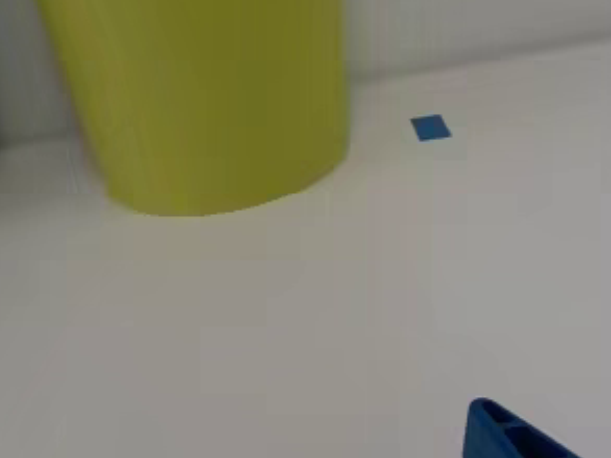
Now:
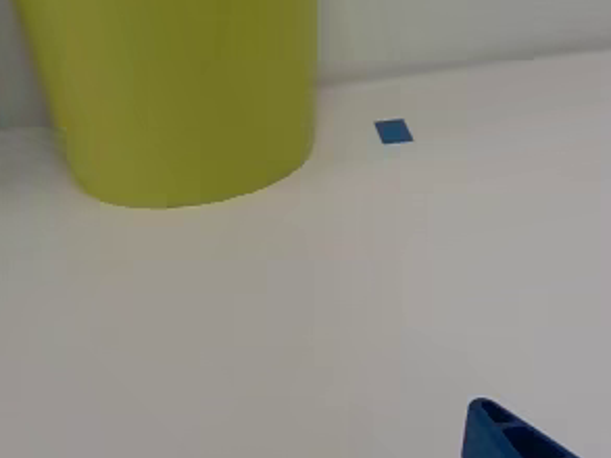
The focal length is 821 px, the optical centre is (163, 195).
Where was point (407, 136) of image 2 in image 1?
[445, 132]
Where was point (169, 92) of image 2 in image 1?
[200, 98]
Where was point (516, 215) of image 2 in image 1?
[561, 209]
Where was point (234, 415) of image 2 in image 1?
[277, 425]
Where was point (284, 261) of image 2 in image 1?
[323, 265]
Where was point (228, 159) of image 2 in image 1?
[262, 163]
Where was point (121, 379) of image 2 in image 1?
[162, 391]
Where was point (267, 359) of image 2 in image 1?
[309, 366]
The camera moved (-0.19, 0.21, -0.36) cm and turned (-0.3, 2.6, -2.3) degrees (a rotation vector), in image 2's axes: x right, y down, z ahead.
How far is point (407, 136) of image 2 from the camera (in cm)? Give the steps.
Match in image 1: (445, 132)
Lens distortion: small
Without the rotation = (445, 132) rotated by (0.3, -2.6, 2.3) degrees = (406, 139)
Shift in y = 139 − 136 = 3 px, too small to triangulate
Estimated depth ≈ 51.1 cm
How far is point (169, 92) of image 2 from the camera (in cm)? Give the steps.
Match in image 1: (200, 98)
Lens distortion: small
Without the rotation = (200, 98) rotated by (0.3, -2.6, 2.3) degrees = (167, 95)
Shift in y = 95 − 92 = 3 px, too small to triangulate
Estimated depth ≈ 43.6 cm
